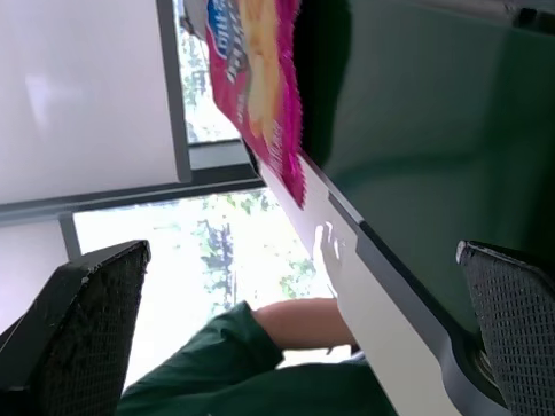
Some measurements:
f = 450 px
Q: What's the depth to the point at <88, 370>? Measure in centimeters. Just the number.
A: 6.9
Q: Of the bag at pixel <251, 60> and the point at <215, 335>, which has the smaller depth?
A: bag at pixel <251, 60>
Q: What's the front-to-back distance from the point at <73, 381> to the point at <23, 14>, relative to the camera? Measure in centimeters. Just the number.
A: 68.4
Q: depth from camera for the point at <54, 41>
Measure in centimeters. Just the number.
A: 77.5
Q: How far does the camera sit from the point at <173, 375>? Measure in centimeters. Just the number.
A: 65.0
Q: i need the depth for the point at <55, 212>
Measure in centimeters. Just the number.
A: 85.0
Q: From the bag at pixel <251, 60>, how far is the point at <73, 381>? Measure in centimeters. Just the number.
A: 23.1
Q: Using depth, how far is the point at <88, 370> from the point at <54, 41>? Measure in centimeters. Just the number.
A: 85.2
